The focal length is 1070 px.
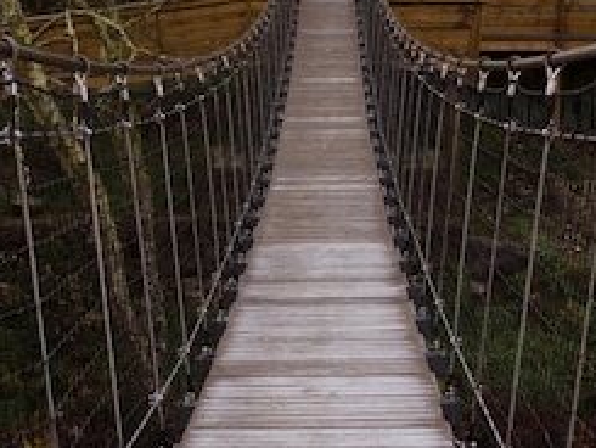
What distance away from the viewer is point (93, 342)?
7.49 m

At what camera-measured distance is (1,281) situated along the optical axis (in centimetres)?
800

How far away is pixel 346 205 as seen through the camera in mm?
5257

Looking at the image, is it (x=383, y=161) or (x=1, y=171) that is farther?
(x=1, y=171)

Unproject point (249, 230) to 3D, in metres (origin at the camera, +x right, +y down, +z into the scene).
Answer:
(-0.22, 0.03, 4.81)

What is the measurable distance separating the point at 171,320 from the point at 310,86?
2.01 m

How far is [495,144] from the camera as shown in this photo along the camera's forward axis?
8.89m

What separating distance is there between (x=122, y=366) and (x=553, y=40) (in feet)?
14.7

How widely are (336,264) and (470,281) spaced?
3653mm

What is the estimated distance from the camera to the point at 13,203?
7.88 metres

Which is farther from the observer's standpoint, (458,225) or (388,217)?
(458,225)

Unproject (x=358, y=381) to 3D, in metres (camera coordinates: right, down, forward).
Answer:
(0.18, 0.45, 3.07)

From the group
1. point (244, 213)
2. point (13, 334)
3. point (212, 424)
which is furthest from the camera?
point (13, 334)

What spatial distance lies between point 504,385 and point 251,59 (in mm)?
2345

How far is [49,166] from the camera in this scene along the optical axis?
8988 mm

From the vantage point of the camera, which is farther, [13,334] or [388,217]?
[13,334]

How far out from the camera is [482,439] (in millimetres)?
5577

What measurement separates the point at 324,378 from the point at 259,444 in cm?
52

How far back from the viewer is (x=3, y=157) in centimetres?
736

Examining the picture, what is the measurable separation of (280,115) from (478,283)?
6.17 ft

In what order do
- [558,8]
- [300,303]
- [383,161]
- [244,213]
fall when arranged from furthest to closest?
1. [558,8]
2. [383,161]
3. [244,213]
4. [300,303]

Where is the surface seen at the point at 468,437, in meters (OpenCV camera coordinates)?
(0.42, 0.52, 2.61)

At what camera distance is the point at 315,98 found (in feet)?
24.7
